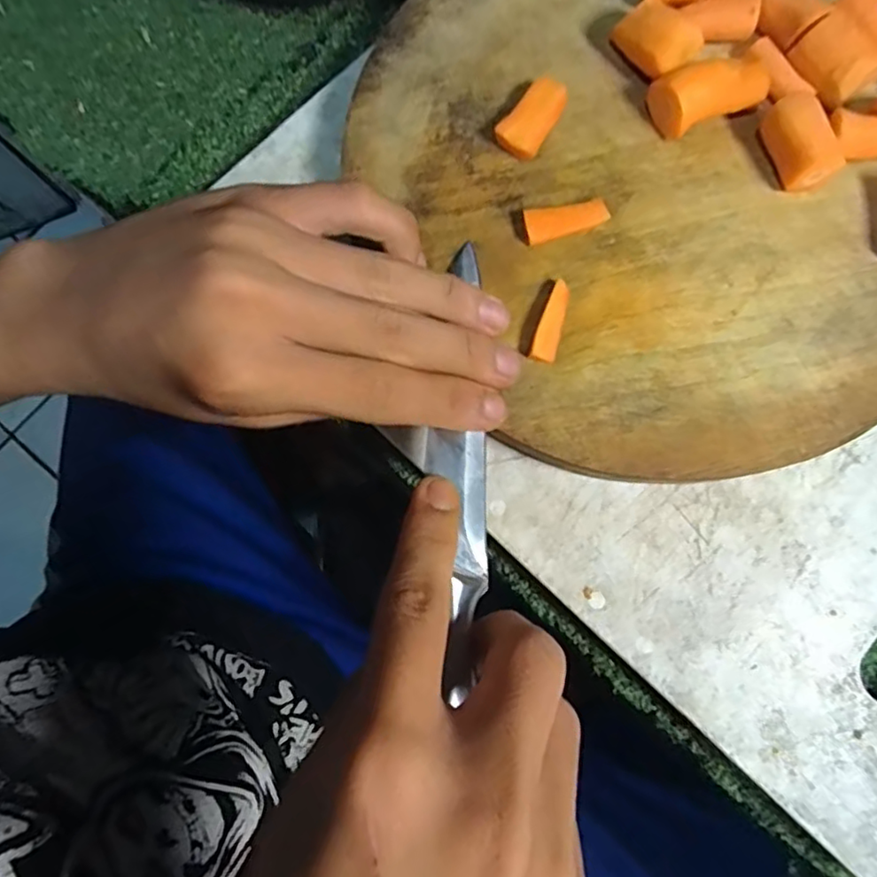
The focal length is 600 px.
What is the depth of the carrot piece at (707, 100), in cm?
22.2
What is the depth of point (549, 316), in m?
0.208
